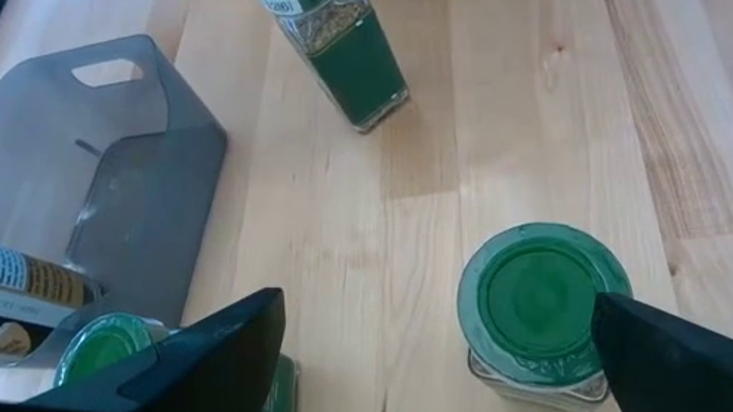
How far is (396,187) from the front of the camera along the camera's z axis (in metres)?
0.279

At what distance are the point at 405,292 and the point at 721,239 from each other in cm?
14.9

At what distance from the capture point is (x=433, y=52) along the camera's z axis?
1.032 ft

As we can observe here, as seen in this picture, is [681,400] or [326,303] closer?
[681,400]

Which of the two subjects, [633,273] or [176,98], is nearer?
[633,273]

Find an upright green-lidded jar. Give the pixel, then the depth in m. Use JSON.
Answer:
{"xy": [542, 304], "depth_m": 0.121}

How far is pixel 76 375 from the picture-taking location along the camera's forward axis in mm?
160

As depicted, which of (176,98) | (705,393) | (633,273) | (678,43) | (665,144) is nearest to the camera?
(705,393)

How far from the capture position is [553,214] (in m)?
0.240

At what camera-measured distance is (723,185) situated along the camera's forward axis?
21.8 centimetres

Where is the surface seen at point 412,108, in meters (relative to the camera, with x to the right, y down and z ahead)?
(0.029, -0.060, 0.300)

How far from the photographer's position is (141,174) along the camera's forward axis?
357 mm

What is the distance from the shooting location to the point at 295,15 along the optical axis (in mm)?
229

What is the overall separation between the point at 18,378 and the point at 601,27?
427 millimetres

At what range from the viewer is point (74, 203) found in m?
0.364

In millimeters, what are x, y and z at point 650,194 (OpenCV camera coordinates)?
(138, -5, 227)

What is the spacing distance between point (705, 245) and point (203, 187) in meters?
0.279

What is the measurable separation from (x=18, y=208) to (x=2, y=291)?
11.6 centimetres
